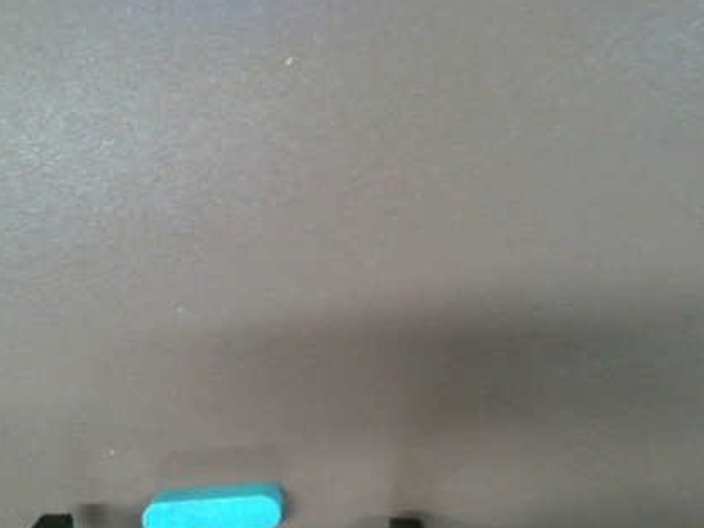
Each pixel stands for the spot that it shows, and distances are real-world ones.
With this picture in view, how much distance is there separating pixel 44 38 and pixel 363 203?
0.083 meters

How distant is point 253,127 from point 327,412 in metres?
0.068

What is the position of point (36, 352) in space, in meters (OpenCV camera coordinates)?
(-0.075, 0.021, 0.148)

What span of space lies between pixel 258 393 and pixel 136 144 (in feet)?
0.210

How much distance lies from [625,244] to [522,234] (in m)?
0.023

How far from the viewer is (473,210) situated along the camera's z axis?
152mm

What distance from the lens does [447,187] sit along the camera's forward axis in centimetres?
15.1

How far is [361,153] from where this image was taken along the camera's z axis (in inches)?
5.92

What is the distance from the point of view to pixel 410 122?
151 mm

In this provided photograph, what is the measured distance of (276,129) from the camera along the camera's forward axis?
149mm

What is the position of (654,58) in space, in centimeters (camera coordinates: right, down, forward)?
(6.5, -4.4, 15.2)

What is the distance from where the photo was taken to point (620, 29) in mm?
152

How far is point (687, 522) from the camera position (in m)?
0.155

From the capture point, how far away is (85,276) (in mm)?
148

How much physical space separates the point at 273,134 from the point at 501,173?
2.04 inches

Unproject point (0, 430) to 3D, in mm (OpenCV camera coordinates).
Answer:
(-85, 40, 148)

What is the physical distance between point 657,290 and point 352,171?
0.239ft

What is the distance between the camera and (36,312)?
148 mm
